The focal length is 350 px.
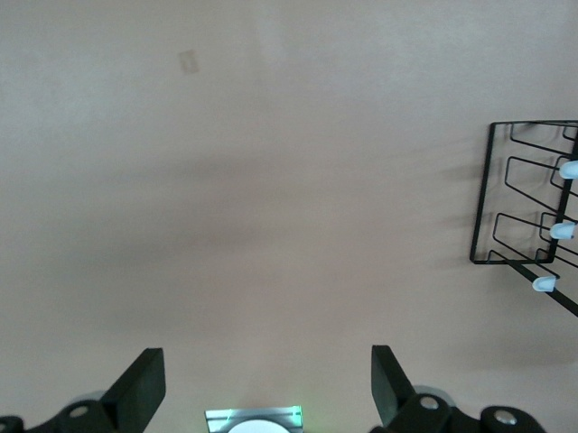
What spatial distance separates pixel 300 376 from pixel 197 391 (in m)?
0.207

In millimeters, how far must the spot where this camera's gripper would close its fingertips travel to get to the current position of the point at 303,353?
523

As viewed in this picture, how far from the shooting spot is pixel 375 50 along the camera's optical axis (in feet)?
1.582

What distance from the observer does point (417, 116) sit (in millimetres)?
510

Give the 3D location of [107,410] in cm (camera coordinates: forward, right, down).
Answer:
(11.0, -5.9, 6.0)

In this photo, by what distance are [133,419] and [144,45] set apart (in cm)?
50.5

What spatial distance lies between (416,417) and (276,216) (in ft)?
1.560

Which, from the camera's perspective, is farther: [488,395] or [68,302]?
[488,395]

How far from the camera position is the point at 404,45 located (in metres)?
0.479

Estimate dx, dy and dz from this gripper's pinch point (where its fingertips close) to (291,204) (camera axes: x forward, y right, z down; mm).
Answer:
(394, 9, -88)

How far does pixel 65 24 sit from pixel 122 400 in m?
0.555

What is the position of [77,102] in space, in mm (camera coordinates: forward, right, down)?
(513, -318, -175)

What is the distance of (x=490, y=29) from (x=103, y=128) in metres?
0.570

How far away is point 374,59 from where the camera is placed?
48.7 centimetres

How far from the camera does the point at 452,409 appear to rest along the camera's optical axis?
4.01 inches

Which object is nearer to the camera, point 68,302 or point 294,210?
point 294,210

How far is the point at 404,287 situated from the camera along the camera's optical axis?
0.602m

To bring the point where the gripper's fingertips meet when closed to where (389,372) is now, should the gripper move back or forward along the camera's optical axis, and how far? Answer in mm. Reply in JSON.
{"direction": "back", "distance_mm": 40}

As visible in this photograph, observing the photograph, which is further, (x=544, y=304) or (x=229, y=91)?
(x=544, y=304)

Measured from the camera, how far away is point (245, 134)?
1.719ft

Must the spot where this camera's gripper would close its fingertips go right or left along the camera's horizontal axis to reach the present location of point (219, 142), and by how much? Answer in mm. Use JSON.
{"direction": "left", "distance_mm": 98}

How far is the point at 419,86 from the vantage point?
1.628 ft

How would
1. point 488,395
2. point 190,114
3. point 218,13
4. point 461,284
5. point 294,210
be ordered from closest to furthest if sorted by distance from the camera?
point 218,13 < point 190,114 < point 294,210 < point 461,284 < point 488,395

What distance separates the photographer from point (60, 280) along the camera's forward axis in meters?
0.613

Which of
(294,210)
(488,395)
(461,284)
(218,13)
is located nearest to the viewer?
(218,13)

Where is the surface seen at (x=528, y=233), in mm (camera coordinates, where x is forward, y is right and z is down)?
(564, 385, 21)

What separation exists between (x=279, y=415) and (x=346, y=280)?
0.333 metres
